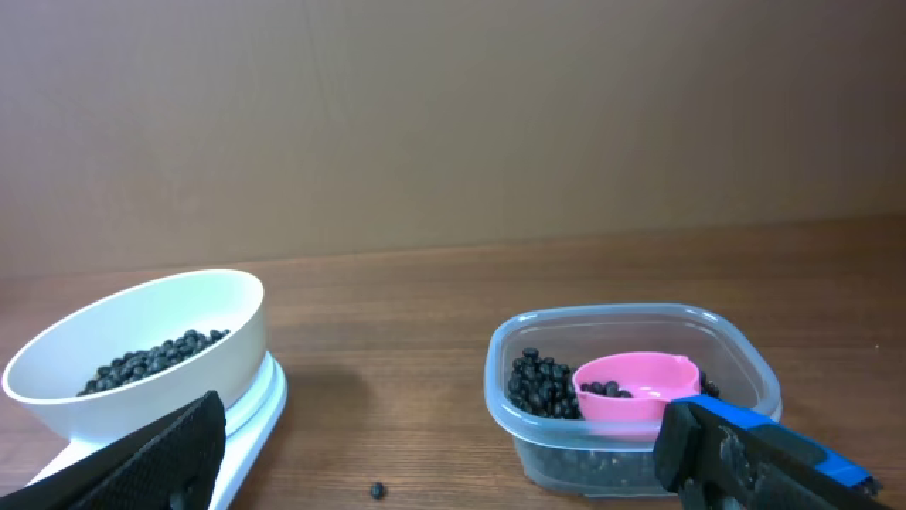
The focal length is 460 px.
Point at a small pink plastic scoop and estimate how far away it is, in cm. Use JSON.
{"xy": [656, 374], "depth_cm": 30.3}
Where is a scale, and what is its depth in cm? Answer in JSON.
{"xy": [252, 412], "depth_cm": 33.9}
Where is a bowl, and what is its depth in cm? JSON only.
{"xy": [205, 299], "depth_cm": 40.9}
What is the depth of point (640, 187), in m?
0.584
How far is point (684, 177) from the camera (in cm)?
57.3
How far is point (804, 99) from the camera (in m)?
0.522
